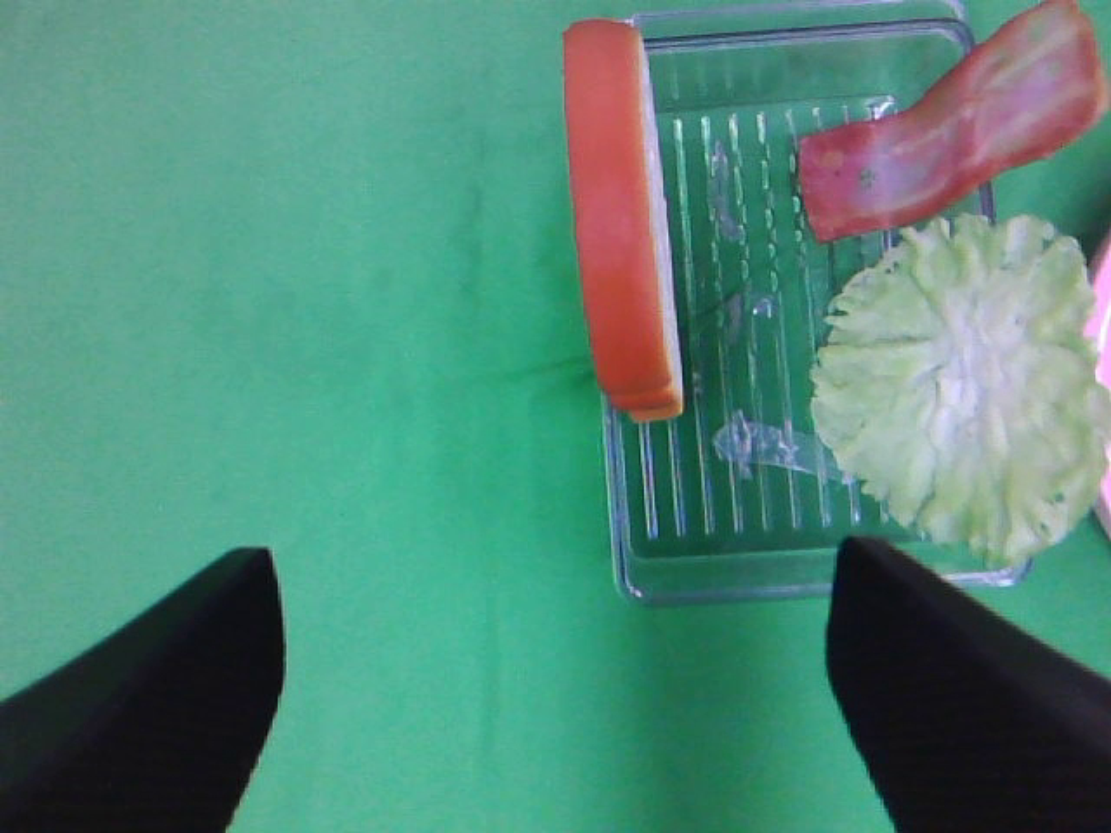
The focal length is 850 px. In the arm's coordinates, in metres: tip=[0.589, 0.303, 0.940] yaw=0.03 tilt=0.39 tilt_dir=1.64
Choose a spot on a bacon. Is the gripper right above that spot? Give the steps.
Bacon: pixel (1025, 94)
Spot straight below the gripper: (548, 473)
Gap right in the image: about 0.145 m
Gap up in the image: about 0.124 m
Image right, in the arm's axes = (cos(yaw), sin(yaw)) = (cos(0.03), sin(0.03)) = (1.000, 0.030)
Image up, in the arm's axes = (-sin(yaw), cos(yaw)) = (-0.030, 1.000)
Move = gap right * image right + gap up * image up = 0.145 * (1.000, 0.030) + 0.124 * (-0.030, 1.000) = (0.141, 0.128) m
New position = tip + move = (0.589, 0.303) + (0.141, 0.128) = (0.730, 0.431) m
Distance to move = sqrt(0.141^2 + 0.128^2) = 0.190 m
Lined up (within 0.02 m)? 0.190 >= 0.02, so no
